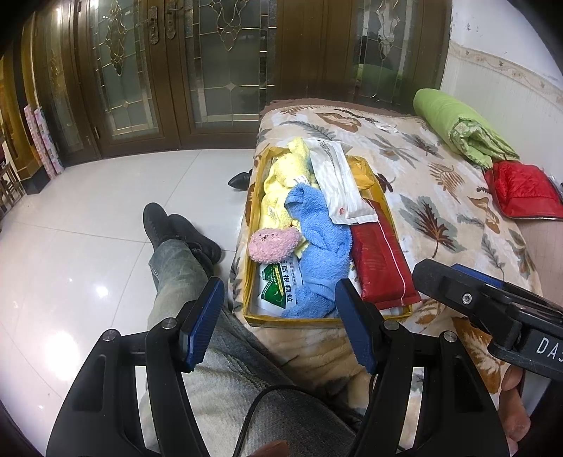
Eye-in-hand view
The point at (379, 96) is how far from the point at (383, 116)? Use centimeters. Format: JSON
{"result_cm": 50.3}

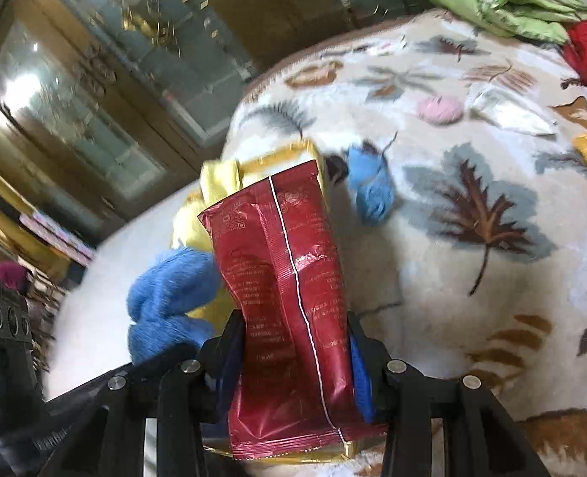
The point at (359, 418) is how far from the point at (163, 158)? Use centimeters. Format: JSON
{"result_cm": 153.2}

